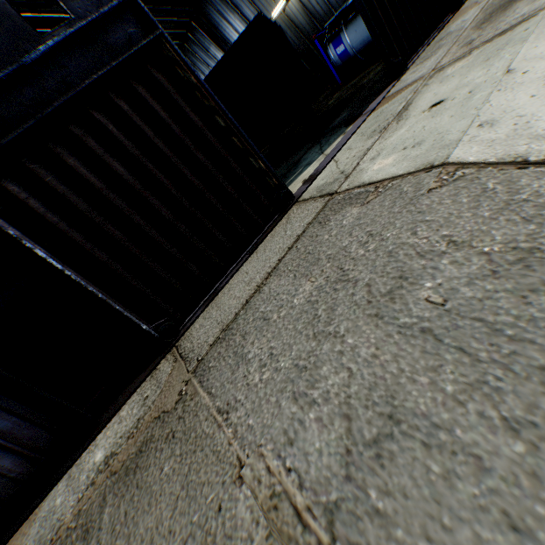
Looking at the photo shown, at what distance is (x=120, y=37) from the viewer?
5.23 m

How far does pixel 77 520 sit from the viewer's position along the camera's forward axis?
382 cm

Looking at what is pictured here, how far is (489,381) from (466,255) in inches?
49.8

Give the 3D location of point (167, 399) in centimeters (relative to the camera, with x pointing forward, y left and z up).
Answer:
(448, 167, -201)

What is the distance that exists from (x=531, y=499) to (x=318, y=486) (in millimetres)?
1322

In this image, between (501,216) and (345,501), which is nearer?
(345,501)

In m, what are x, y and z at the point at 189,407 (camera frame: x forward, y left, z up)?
(3.89, 1.14, -1.87)

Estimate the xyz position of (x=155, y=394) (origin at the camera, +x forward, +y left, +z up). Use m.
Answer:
(4.88, 2.03, -2.12)

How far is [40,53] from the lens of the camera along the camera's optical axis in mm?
4652

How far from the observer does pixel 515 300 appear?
2302 mm

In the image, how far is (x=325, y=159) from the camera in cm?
788

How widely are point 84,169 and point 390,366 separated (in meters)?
5.86

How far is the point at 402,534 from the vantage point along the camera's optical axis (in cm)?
180

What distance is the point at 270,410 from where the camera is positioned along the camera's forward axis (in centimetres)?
287

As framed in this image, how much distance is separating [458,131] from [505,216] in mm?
1987

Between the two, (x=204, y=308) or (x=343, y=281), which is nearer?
(x=343, y=281)

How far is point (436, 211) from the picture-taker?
3386mm

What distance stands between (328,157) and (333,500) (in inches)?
301

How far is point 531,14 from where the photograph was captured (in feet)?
17.6

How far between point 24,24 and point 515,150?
7580 mm

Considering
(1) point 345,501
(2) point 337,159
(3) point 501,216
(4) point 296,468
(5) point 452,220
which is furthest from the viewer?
(2) point 337,159

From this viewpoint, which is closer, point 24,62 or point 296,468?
point 296,468

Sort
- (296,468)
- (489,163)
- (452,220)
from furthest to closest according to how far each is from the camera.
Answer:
(489,163) → (452,220) → (296,468)
